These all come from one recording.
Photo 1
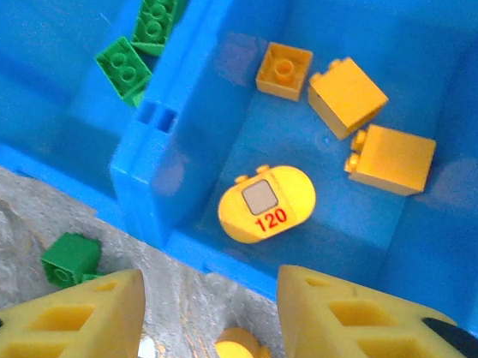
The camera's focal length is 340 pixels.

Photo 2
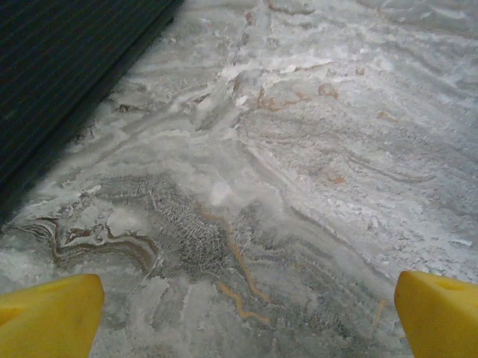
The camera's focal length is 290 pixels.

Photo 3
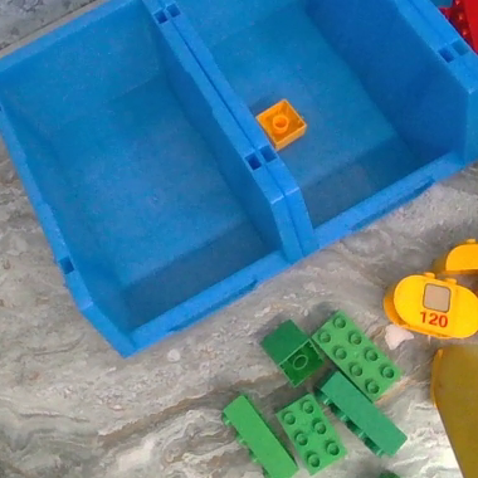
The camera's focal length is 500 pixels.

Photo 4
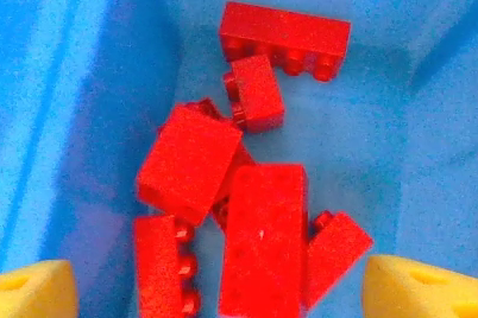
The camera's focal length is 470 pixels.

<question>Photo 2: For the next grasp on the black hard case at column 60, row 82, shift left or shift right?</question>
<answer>left</answer>
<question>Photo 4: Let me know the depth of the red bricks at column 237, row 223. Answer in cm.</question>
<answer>19.3 centimetres</answer>
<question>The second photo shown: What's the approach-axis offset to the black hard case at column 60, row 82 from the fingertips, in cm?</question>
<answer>10.3 centimetres</answer>
